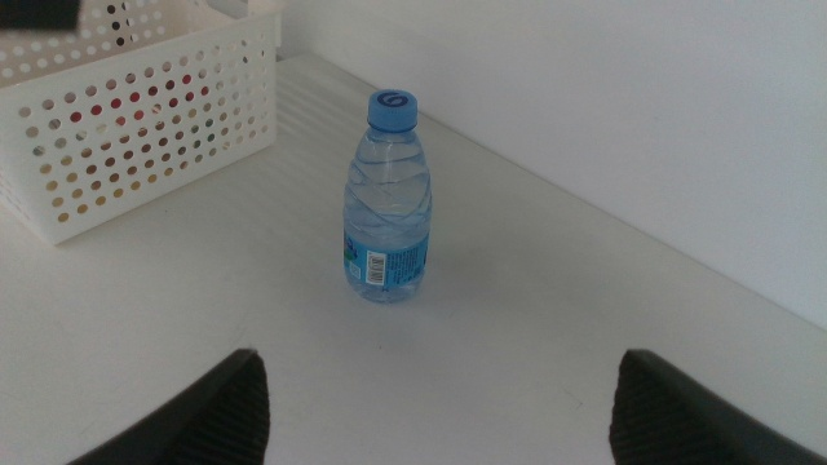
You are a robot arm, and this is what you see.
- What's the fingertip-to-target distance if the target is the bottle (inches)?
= 11.4
